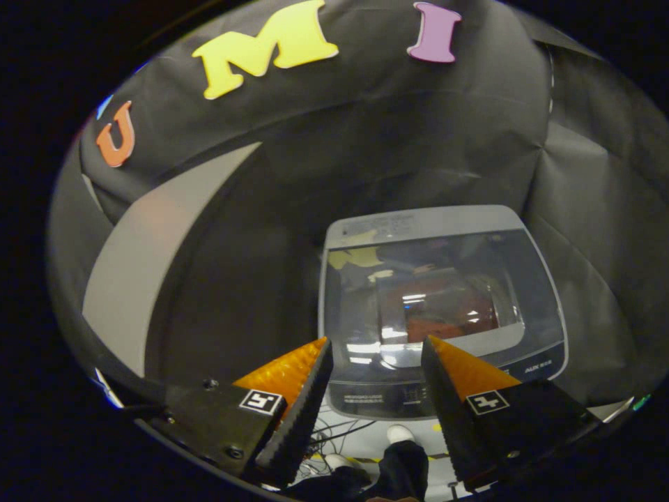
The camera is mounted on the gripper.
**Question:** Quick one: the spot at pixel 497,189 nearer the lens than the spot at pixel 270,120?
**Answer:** No.

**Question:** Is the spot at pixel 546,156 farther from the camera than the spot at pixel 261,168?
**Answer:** Yes.

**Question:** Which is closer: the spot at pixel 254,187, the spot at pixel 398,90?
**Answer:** The spot at pixel 254,187.

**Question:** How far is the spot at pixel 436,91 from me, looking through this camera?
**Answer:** 44.2 centimeters.

